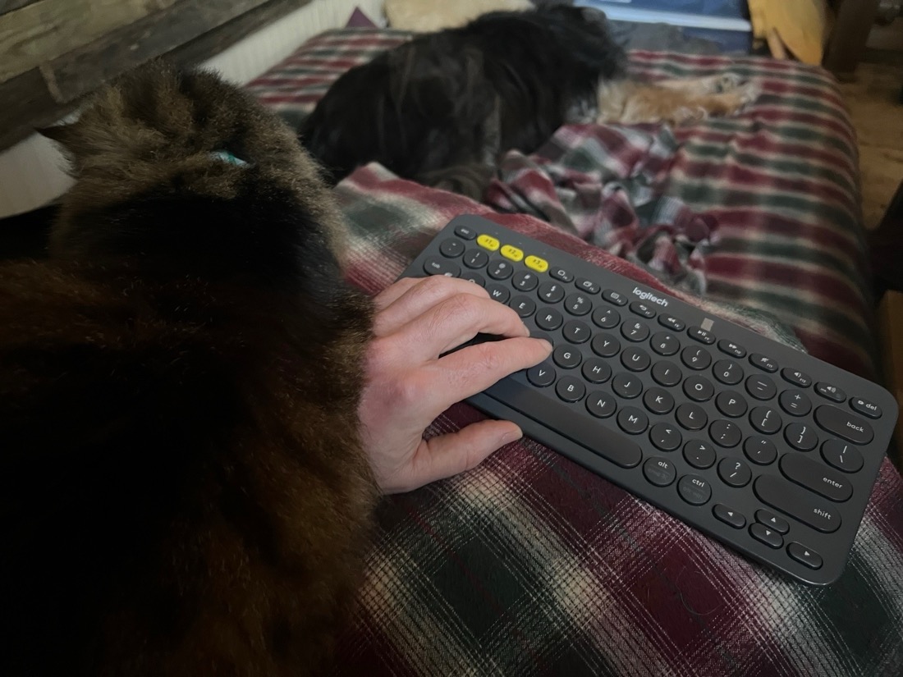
Calculate the distance from the spacebar near (568, 423) to the shift key near (798, 503).
a) 0.195 m
b) 0.106 m
Answer:
b)
Range to the shift key near (798, 503)?
a) 0.342 m
b) 0.504 m
Answer:
a)
Depth of the spacebar near (568, 423) from the viewer?
a) 0.181 m
b) 0.378 m
Answer:
b)
I'm curious how long the enter key near (816, 478) is.
a) 0.035 m
b) 0.021 m
Answer:
a)
